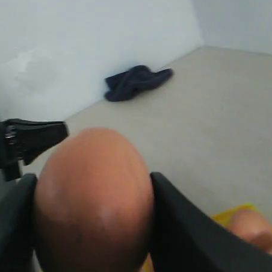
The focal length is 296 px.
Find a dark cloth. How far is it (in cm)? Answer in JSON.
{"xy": [137, 82], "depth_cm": 84.2}
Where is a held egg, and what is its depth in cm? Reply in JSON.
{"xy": [94, 212], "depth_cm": 8.5}
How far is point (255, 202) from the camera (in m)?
0.409
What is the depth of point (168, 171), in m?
0.534
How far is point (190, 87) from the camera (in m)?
0.786
